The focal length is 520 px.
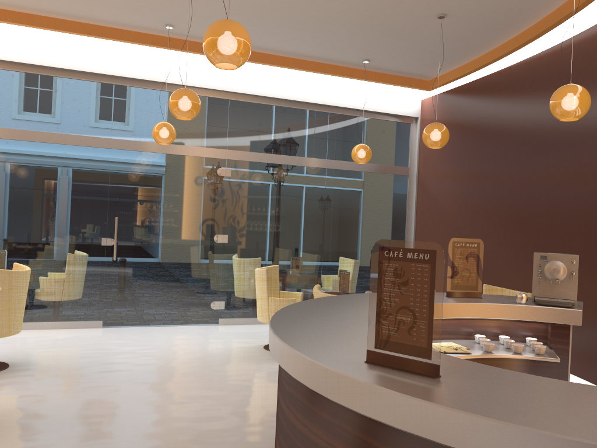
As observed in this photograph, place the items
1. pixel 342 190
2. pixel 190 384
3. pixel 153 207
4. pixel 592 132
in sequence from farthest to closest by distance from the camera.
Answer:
1. pixel 342 190
2. pixel 153 207
3. pixel 592 132
4. pixel 190 384

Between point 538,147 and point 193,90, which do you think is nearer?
point 538,147

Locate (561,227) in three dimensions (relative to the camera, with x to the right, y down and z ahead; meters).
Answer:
(2.95, 0.04, 5.80)

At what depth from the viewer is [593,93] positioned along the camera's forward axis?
5400mm

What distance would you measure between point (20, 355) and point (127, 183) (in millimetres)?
2680

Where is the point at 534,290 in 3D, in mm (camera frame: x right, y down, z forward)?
(1598, 452, 3503)

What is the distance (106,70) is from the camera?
7089 millimetres

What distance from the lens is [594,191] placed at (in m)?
5.32

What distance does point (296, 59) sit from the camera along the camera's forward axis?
24.9 ft

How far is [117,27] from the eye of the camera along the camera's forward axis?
6695 millimetres

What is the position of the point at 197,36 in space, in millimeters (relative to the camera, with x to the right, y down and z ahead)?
(-1337, -2492, 6875)

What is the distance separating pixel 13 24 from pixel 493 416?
7101mm

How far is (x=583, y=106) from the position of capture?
403cm

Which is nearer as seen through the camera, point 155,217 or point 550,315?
point 550,315

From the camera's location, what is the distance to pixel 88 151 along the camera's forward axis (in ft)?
23.3

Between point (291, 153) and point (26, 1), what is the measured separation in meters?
4.00

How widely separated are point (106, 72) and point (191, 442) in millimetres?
5354

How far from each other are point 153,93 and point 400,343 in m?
6.61

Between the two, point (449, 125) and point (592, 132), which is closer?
point (592, 132)

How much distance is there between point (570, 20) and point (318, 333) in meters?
5.11

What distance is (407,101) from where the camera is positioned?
8771 mm

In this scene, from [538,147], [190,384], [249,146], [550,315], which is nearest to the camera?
[550,315]

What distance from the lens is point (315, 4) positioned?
5715 mm
